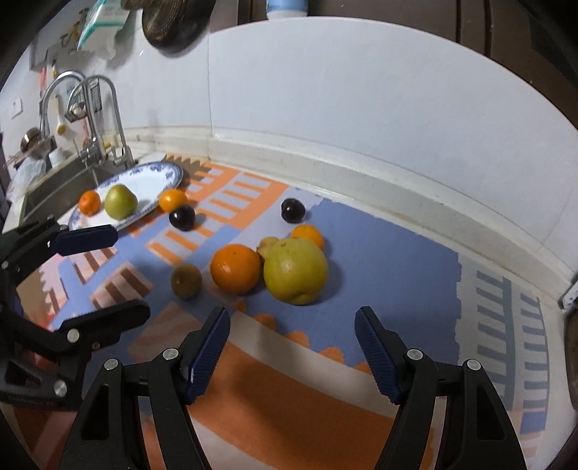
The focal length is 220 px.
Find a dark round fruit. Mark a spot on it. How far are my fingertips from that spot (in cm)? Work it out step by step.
Where the fingertips would meet: at (294, 310), depth: about 12.9 cm
Dark round fruit: at (292, 208), depth: about 23.3 cm
Forward = object depth - fingertip depth = 23.3 - 12.9 = 10.4 cm
Right of the fingertips: about -0.2 cm
Down from the fingertips: about -8.0 cm
Total distance = sqrt(forward^2 + right^2 + down^2) = sqrt(10.4^2 + (-0.2)^2 + (-8.0)^2) = 13.1 cm
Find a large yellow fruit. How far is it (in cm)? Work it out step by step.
Pixel: (296, 271)
Edges: (295, 238), (295, 304)
Apparent size = 304 - 238 = 66 px
Real size: about 4.7 cm
Depth = focal length * real size / apparent size = 220 * 4.7 / 66 = 15.7 cm
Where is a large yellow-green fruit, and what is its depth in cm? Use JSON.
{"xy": [121, 203], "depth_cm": 21.2}
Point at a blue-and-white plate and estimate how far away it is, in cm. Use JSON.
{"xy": [147, 180], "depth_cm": 31.1}
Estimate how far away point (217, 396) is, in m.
0.116
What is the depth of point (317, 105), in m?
0.245
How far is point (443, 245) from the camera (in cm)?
22.6
